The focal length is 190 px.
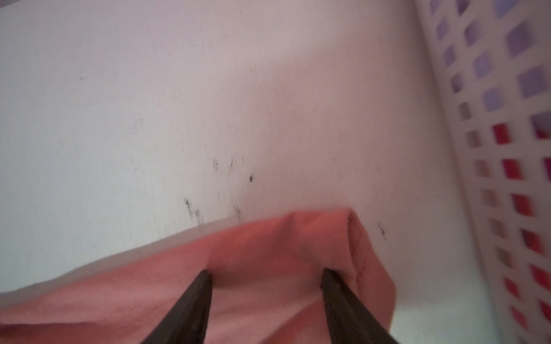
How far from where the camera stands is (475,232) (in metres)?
0.091

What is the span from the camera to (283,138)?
105mm

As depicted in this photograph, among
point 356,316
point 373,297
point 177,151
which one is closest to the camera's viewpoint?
point 356,316

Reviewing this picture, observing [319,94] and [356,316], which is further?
[319,94]

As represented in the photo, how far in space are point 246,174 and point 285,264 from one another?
48 mm

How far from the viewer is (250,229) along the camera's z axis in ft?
0.330

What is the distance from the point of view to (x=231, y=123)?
109 mm

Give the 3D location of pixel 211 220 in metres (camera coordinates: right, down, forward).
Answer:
(-0.031, 0.026, 0.109)

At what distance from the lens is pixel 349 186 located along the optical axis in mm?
100

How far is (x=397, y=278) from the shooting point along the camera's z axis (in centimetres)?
9.6

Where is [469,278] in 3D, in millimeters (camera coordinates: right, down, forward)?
(97, 48, 91)

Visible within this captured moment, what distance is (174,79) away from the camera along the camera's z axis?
0.114 metres

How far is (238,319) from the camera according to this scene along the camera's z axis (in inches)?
4.00

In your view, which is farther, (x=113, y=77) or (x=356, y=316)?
(x=113, y=77)

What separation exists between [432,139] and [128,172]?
0.166 meters

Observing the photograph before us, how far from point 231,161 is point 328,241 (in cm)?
6.3

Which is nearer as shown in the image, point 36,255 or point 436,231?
point 436,231

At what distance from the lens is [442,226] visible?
9.3cm

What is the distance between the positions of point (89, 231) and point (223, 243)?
8.8cm

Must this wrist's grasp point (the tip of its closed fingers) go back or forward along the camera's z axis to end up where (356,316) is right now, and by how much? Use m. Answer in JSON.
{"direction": "back", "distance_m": 0.030}

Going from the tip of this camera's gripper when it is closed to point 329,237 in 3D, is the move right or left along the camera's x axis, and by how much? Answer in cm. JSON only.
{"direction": "right", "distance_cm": 3.1}

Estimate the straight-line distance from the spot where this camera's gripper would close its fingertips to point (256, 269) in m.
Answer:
0.006

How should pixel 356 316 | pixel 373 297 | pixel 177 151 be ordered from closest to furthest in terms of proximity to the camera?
pixel 356 316 < pixel 373 297 < pixel 177 151

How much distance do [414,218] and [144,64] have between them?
6.69 inches

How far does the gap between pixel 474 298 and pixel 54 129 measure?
25.0 cm

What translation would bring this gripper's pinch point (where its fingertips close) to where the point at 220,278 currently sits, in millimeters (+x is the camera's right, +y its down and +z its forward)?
(-22, 3, 7)

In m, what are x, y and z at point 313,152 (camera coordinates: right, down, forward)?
(0.025, -0.009, 0.102)
